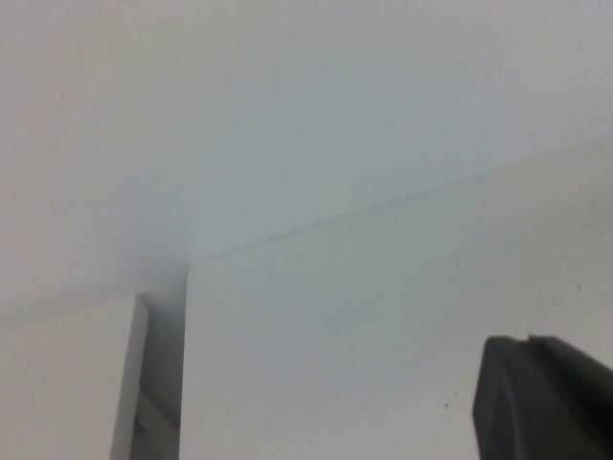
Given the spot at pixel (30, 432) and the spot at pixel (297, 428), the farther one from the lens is the spot at pixel (30, 432).
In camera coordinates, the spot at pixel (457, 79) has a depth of 55.9 centimeters.
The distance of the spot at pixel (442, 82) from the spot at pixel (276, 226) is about 23.1 centimeters.
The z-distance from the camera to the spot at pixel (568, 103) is 59.1 centimeters.
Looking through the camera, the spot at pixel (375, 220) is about 63.3 centimeters away.
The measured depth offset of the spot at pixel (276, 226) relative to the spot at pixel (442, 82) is 8.9 centimeters.
